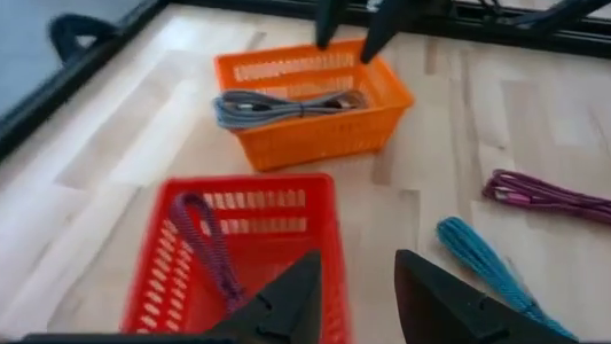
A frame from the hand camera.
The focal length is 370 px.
> Will moving the gripper forward by 10 cm overshoot the red basket at pixel column 289, row 235 at the fingertips?
no
> Relative to the red basket at pixel column 289, row 235, where is the orange basket at pixel column 351, row 132 along the camera's left/right, up/down and forward/back axes? In cm, please.
right: 4.9 cm, then up: 8.3 cm, then forward: 3.6 cm
